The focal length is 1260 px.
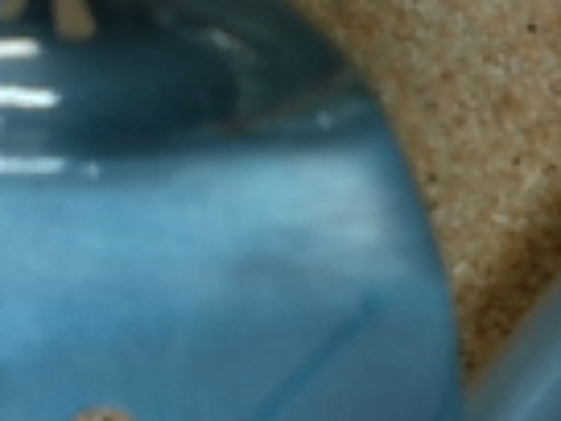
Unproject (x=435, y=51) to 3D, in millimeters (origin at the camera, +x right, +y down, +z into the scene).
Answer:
(18, -19, 146)

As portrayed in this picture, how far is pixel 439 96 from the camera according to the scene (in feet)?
0.487

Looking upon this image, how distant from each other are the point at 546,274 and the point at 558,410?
2.6 centimetres

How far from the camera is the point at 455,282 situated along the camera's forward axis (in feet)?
0.515

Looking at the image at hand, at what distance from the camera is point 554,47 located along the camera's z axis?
0.148 m

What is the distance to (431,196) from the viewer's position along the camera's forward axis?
153 mm

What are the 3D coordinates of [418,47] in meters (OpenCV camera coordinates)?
(0.016, -0.019, 0.146)

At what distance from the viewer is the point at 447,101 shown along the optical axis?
14.9 cm

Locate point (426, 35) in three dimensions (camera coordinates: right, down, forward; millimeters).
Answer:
(17, -20, 146)

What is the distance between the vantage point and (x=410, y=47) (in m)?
0.146

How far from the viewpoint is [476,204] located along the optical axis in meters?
0.153

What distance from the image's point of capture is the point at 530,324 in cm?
14.0

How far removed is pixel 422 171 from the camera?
15.1 centimetres
